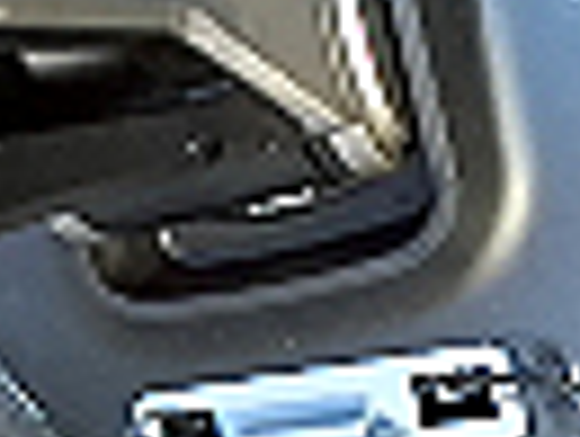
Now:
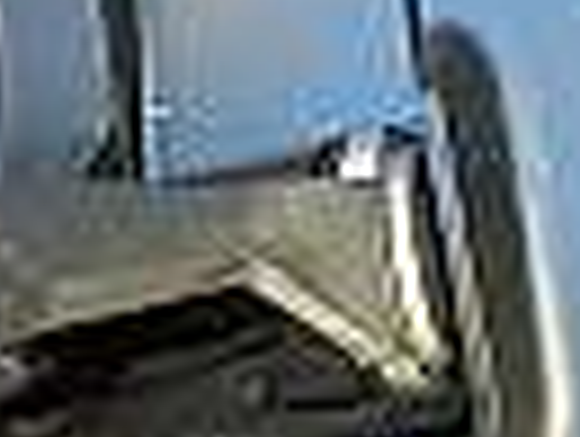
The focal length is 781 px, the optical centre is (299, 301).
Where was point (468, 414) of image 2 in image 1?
[431, 200]
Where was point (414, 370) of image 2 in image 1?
[368, 144]
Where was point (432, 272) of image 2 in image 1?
[383, 46]
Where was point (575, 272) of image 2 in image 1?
[530, 37]
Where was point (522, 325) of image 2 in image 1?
[478, 100]
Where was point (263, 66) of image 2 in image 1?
out of view
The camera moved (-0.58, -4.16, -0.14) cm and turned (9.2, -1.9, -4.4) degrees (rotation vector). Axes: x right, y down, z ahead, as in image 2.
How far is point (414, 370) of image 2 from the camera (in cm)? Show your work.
Same point in image 1: (368, 144)
Lens distortion: small
Without the rotation = (368, 144) rotated by (-9.2, 1.9, 4.4) degrees = (400, 278)
Shift in y = 278 - 370 = -92 px
Pixels from centre = 278 - 301 = -23 px
Depth = (focal length * move down - pixels from centre * move ahead) / shift = (781 * (-4.16) - (-23) * (-0.14)) / (-92) = (-3248.96 - 3.22) / (-92) = -3252.18 / (-92) = 35.3 cm
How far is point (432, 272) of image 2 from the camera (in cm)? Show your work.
Same point in image 1: (383, 46)
Lens distortion: small
Without the rotation = (383, 46) rotated by (-9.2, 1.9, 4.4) degrees = (420, 186)
Shift in y = 186 - 272 = -86 px
Pixels from centre = 186 - 301 = -115 px
Depth = (focal length * move down - pixels from centre * move ahead) / shift = (781 * (-4.16) - (-115) * (-0.14)) / (-86) = (-3248.96 - 16.1) / (-86) = -3265.06 / (-86) = 38.0 cm
